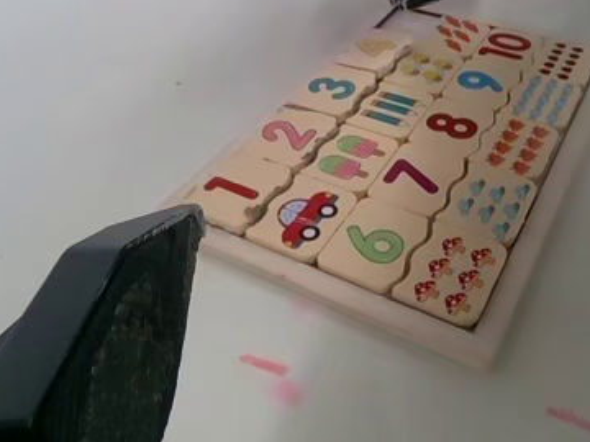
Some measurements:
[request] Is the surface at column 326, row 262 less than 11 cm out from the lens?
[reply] No.
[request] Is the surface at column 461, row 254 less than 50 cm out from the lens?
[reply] Yes.
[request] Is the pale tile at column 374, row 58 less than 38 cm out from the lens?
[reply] Yes.
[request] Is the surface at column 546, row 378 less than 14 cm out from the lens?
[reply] No.
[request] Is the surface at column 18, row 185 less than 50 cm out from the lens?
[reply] Yes.
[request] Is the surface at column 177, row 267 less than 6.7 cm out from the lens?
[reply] No.
